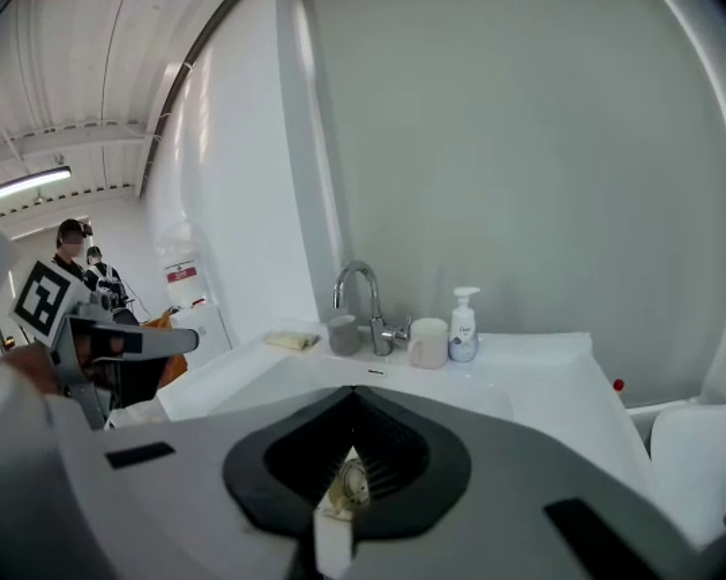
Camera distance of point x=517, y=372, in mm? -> about 369 millimetres
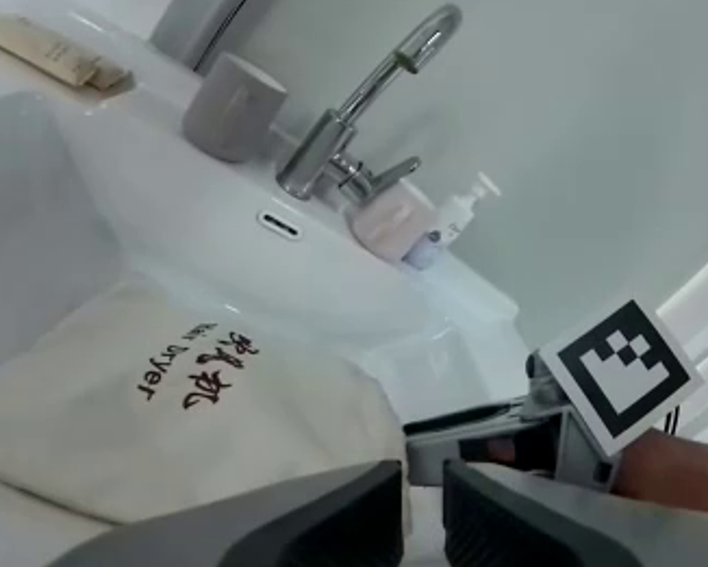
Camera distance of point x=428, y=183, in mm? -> about 621 millimetres
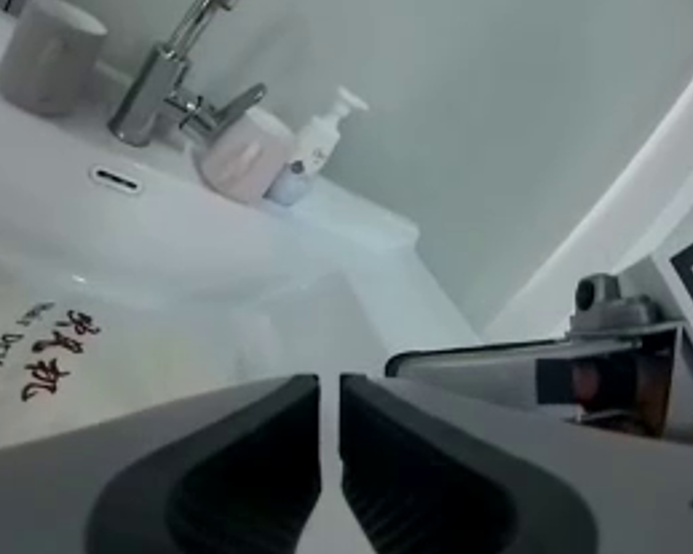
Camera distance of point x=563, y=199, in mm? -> about 1144 millimetres
